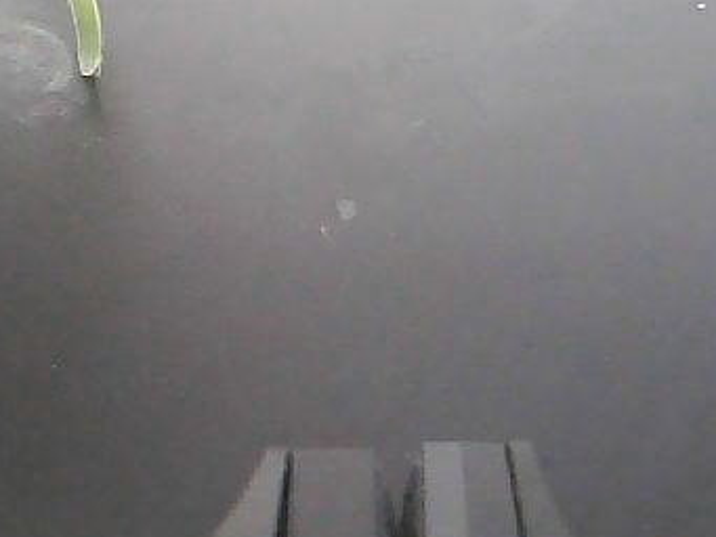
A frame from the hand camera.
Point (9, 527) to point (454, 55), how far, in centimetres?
32.2 centimetres
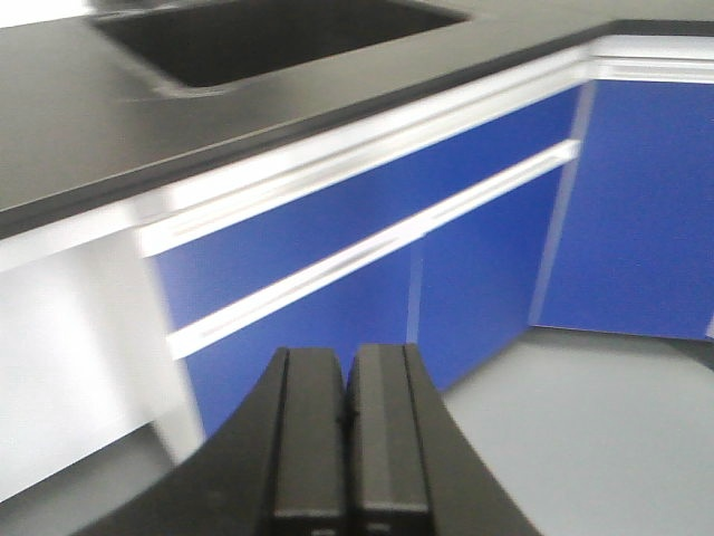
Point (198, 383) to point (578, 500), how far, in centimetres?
77.1 centimetres
